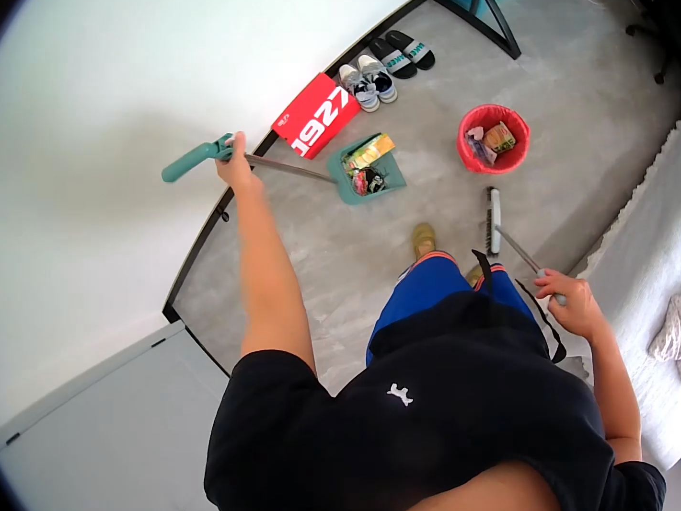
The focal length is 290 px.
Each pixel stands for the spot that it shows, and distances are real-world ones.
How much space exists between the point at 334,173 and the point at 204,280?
995mm

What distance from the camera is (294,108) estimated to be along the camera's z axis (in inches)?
47.38

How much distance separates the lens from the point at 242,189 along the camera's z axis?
0.448 metres

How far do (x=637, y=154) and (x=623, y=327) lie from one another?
0.997m

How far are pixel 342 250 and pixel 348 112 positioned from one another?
0.629m

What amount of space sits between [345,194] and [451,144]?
0.514 m

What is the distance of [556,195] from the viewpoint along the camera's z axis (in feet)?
3.444

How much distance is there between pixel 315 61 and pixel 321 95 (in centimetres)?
20.7

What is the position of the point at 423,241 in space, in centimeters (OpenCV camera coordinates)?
(35.6, -6.1, 123.2)

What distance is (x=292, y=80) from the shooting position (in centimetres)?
118.9

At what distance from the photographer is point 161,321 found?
5.552 ft

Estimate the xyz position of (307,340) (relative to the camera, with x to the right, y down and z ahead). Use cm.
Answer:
(-4.4, 10.6, 35.7)

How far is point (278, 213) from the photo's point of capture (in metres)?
1.445

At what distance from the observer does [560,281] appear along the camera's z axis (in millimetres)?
345

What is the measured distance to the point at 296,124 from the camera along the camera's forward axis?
1209 mm

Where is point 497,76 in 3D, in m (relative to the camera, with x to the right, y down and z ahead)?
(0.674, -0.829, 1.008)

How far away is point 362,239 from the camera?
133.0 centimetres
